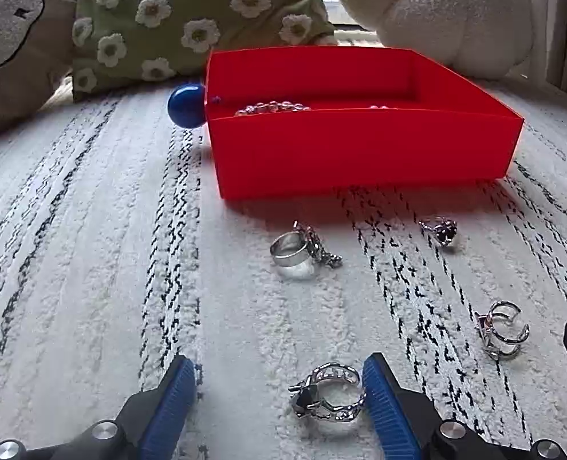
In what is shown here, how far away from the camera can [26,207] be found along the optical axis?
22.0 centimetres

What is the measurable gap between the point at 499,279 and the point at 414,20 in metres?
0.397

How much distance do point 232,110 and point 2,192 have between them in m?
0.226

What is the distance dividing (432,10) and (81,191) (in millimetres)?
460

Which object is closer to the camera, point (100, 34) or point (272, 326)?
point (272, 326)

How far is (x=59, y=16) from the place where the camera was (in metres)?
0.353

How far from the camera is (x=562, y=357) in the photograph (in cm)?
11.6

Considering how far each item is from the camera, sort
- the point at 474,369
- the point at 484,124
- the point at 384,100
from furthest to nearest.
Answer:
1. the point at 384,100
2. the point at 484,124
3. the point at 474,369

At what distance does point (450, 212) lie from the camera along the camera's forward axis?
0.631 feet

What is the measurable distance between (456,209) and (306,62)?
0.666ft

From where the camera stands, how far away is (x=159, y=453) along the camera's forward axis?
0.072 m

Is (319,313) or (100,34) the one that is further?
(100,34)

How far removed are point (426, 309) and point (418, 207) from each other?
0.074 m

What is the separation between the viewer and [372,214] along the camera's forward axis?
19.1 cm

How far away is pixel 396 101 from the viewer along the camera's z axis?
0.323 meters

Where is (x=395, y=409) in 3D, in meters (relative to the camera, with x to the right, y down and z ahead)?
(0.030, 0.047, 0.081)

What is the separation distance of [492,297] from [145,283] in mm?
166

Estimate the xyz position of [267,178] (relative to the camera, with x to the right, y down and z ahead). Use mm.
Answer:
(-9, -28, 193)

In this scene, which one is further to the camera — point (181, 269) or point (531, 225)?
point (531, 225)

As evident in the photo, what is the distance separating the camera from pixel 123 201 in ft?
0.688

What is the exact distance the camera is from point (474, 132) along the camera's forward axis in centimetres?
18.7

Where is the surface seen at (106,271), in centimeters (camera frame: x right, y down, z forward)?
(-9.1, 1.9, 16.4)

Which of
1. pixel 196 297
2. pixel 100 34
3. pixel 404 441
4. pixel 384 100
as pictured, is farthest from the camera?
pixel 100 34
